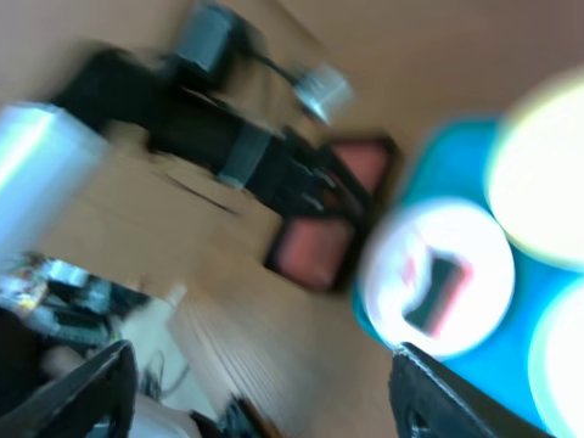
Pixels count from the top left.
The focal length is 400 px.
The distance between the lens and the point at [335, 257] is 59.3 centimeters.
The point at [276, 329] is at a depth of 63.4 centimeters.
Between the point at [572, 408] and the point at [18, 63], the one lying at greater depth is the point at [18, 63].
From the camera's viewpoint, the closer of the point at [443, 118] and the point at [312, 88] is the point at [312, 88].
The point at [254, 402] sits 60.6 centimeters from the camera.
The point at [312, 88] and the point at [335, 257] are 31.0 centimeters apart.
